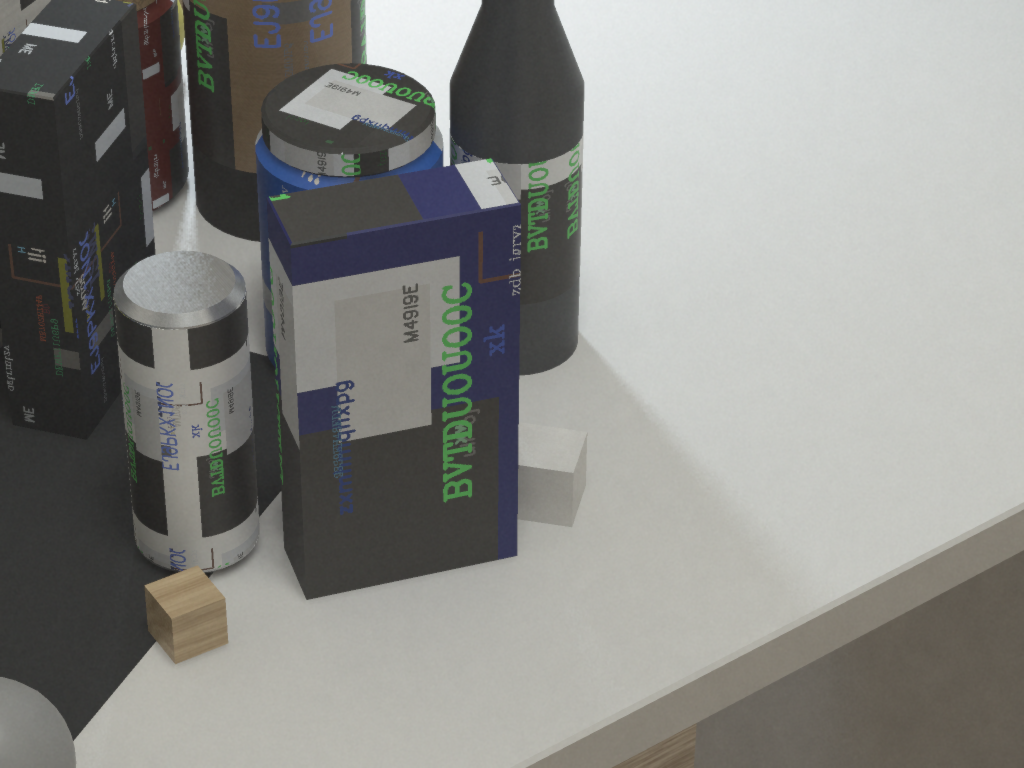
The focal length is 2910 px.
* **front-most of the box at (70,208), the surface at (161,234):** The box at (70,208).
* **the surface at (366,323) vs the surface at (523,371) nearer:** The surface at (366,323).
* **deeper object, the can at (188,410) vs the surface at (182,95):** The surface at (182,95).
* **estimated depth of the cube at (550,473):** 1.24m.
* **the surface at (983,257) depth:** 1.43m.
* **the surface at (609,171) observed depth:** 1.49m.
